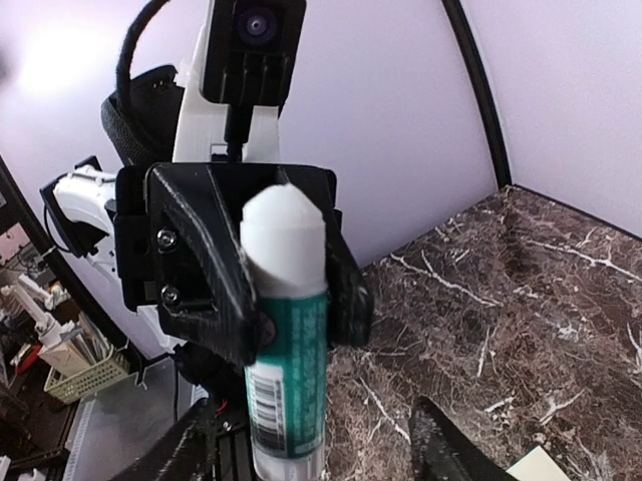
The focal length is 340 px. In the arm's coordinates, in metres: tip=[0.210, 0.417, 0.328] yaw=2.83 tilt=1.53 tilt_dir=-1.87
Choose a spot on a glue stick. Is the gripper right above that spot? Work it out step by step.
Glue stick: at (282, 225)
Spot straight below the gripper: (312, 415)
Gap right in the picture ≈ 0.016 m (measured parallel to the ground, though from here the point appears left of the landing spot)
Gap up in the picture ≈ 0.010 m
Picture right, in the arm's axes = (cos(yaw), sin(yaw)) = (cos(2.83), sin(2.83)) = (-0.952, 0.307)
Picture up, in the arm's axes = (-sin(yaw), cos(yaw)) = (-0.307, -0.952)
Move = gap right × picture right + gap up × picture up = 0.016 × (-0.952, 0.307) + 0.010 × (-0.307, -0.952) = (-0.018, -0.005) m
New position = tip + move = (0.210, 0.417) + (-0.018, -0.005) = (0.192, 0.412) m
Length of the move = √((-0.018)² + (-0.005)²) = 0.019 m
Lined up (within 0.02 m)? 0.019 < 0.02, so yes
